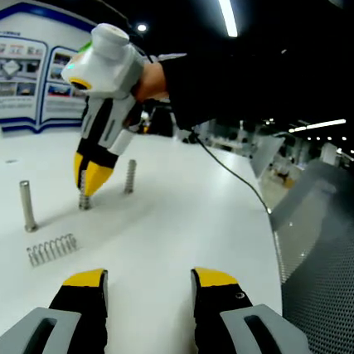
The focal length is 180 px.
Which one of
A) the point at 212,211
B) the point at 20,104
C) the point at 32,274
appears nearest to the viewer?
the point at 32,274

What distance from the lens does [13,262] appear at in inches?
3.59

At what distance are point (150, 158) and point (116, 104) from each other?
0.437 m

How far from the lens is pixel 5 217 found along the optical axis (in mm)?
137

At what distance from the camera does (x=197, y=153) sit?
0.995 metres

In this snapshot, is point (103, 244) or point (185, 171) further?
point (185, 171)

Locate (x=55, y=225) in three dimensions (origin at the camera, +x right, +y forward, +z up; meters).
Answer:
(-0.140, 0.163, -0.056)

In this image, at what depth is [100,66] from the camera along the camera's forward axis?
0.436ft

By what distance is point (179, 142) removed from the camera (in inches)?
56.53

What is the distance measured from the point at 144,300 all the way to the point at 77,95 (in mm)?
2661

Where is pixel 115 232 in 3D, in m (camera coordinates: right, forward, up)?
(-0.071, 0.187, -0.065)

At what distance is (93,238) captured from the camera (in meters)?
0.166

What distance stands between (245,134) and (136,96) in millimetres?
4484

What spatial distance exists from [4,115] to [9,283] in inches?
85.10

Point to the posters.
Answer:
(9, 70)

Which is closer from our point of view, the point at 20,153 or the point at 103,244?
the point at 103,244

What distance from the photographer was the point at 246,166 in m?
0.935

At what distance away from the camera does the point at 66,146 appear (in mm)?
581
